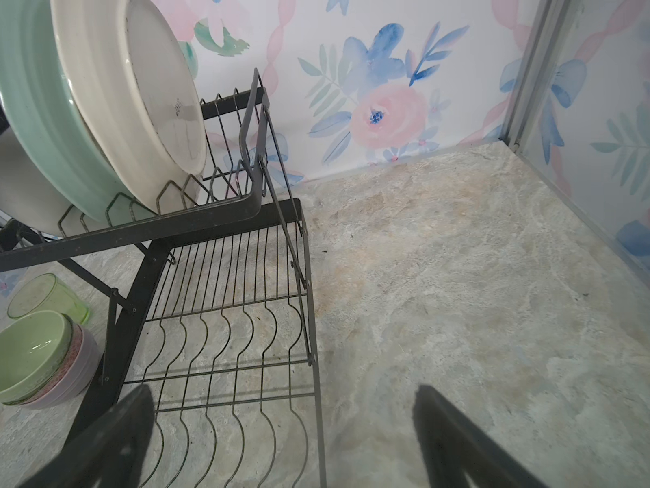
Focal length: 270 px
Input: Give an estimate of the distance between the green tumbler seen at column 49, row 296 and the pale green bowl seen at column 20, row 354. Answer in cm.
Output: Approx. 8.8 cm.
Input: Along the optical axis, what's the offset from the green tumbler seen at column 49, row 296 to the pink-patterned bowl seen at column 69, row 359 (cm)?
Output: Approx. -6.0 cm.
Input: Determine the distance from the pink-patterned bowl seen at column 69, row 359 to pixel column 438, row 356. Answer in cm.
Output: Approx. 47.6 cm.
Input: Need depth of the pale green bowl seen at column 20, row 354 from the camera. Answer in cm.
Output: Approx. 33.0 cm.
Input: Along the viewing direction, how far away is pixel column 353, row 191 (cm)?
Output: Approx. 55.7 cm.
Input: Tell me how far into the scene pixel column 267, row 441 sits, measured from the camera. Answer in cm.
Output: Approx. 29.0 cm.
